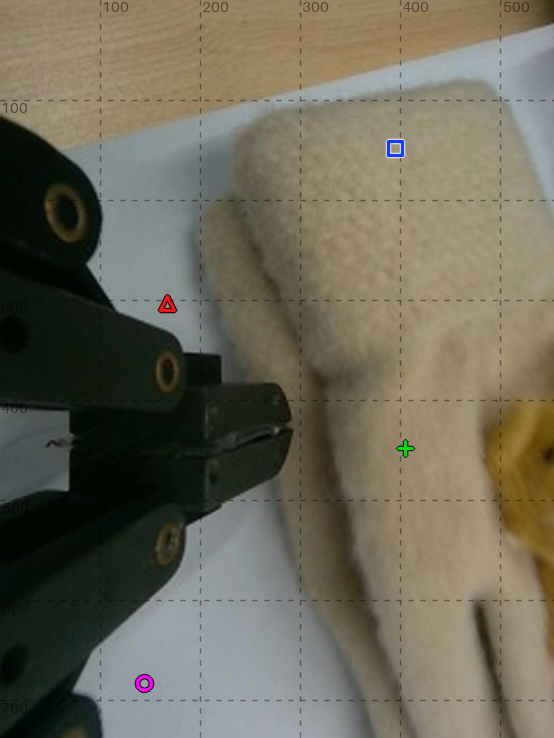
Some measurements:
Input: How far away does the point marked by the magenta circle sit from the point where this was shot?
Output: 4.4 in
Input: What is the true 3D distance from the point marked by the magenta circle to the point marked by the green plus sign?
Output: 3.1 in
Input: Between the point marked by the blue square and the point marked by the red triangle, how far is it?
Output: 2.3 in
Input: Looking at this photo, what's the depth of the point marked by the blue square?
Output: 4.2 in
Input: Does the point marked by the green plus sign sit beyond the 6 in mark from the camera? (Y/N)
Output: N
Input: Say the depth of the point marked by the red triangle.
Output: 4.4 in
